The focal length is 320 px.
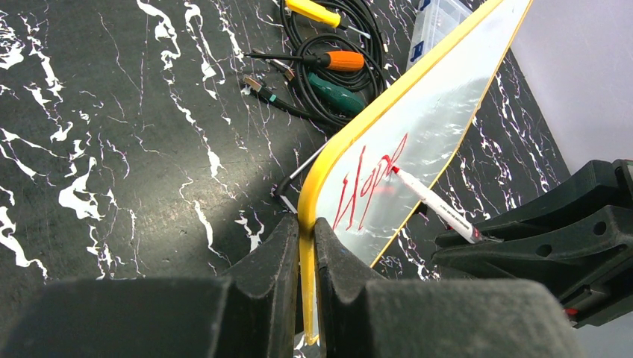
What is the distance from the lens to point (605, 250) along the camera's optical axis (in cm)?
16.9

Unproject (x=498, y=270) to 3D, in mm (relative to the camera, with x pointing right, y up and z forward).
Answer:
(134, -63, 228)

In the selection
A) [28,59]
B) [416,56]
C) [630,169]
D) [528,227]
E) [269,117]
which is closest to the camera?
[630,169]

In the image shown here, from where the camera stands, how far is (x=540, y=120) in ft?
2.303

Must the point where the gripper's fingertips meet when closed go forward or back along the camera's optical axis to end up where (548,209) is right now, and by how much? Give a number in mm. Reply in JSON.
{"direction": "forward", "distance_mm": 53}

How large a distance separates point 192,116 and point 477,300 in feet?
1.171

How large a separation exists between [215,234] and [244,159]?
0.291 feet

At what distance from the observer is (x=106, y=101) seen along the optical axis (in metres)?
0.311

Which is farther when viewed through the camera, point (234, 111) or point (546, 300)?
point (234, 111)

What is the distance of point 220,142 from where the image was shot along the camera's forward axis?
0.356 meters

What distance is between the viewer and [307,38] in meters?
0.447

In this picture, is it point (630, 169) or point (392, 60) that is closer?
point (630, 169)

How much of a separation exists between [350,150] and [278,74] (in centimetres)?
31.0

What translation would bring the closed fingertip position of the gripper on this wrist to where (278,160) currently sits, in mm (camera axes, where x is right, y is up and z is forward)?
(-35, 43, 235)

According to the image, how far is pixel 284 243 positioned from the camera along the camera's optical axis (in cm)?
10.3

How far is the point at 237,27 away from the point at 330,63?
0.407 ft

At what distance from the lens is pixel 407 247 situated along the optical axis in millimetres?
445

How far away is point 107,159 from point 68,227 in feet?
0.221

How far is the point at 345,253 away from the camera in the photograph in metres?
0.095

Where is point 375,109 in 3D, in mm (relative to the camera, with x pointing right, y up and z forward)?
(27, 30, 135)

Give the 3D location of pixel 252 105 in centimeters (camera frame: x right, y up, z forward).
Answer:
(-6.9, 9.1, 38.4)

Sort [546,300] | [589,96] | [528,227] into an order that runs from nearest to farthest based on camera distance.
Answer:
1. [546,300]
2. [528,227]
3. [589,96]

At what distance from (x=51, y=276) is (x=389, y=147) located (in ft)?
0.945

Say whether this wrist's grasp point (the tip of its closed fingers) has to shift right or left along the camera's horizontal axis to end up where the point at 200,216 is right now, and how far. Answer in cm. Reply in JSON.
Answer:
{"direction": "left", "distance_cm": 11.0}

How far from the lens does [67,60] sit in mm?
303

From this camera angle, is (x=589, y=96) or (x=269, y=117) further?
(x=589, y=96)

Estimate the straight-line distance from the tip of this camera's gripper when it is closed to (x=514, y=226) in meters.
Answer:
0.157
